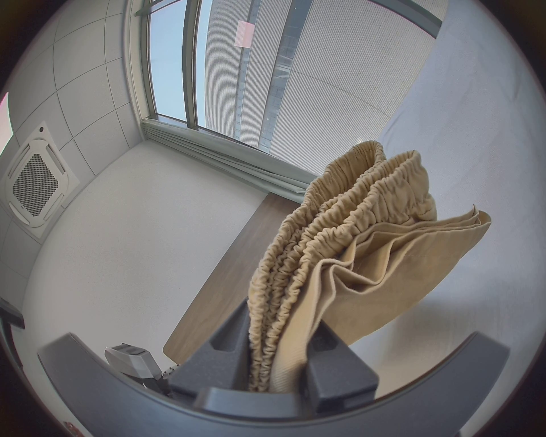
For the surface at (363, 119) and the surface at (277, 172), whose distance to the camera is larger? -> surface at (277, 172)
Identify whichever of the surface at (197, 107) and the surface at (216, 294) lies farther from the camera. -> surface at (197, 107)
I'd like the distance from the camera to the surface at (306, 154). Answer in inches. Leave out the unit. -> 40.9
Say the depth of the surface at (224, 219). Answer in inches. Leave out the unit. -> 45.0
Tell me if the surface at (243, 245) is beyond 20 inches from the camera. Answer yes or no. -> Yes
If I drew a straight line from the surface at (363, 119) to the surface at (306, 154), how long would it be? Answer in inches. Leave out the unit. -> 18.3
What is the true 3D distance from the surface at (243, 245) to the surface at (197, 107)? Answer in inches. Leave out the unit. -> 57.0
